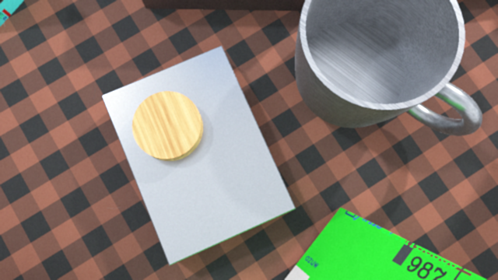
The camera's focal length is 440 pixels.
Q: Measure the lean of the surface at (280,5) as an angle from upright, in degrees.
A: 0
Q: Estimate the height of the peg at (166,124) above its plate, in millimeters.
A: 11
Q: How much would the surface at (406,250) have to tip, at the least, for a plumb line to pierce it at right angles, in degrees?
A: 64
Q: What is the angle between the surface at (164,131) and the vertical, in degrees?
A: 90
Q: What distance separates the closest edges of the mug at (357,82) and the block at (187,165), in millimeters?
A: 34
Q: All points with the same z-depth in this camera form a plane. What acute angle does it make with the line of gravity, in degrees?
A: 80
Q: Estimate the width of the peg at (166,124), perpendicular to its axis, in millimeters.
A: 40
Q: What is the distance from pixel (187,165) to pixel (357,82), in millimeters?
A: 127
